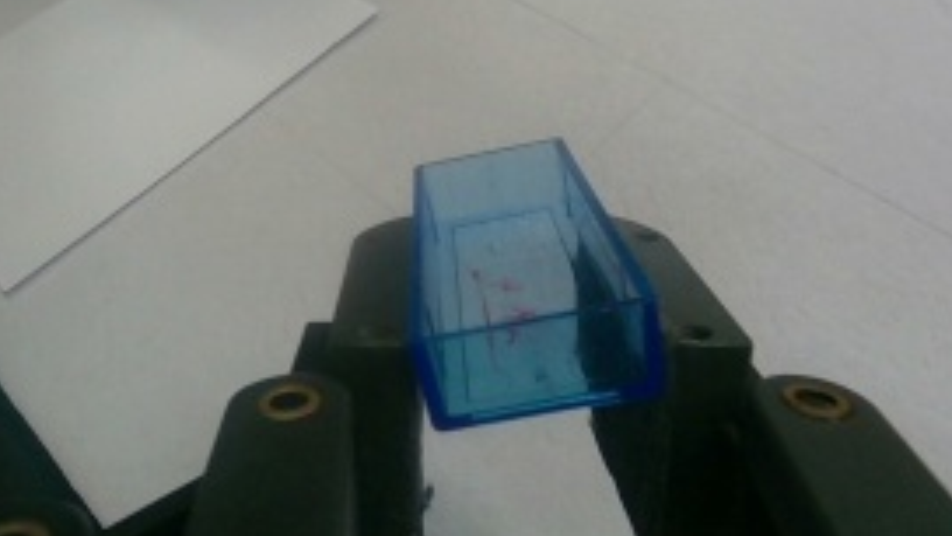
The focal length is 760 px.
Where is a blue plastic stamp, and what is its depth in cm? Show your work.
Pixel: (533, 327)
Edge pixels: (413, 298), (634, 264)
Apparent span = sqrt((634 - 413)^2 + (298 - 264)^2) = 224 px
True span: about 2.4 cm
Distance = focal length * true span / apparent span = 760 * 2.4 / 224 = 8.1 cm
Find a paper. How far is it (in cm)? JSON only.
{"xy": [54, 124], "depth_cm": 25.3}
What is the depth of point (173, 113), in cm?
25.0
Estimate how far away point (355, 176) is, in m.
0.229
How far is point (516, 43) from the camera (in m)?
0.254
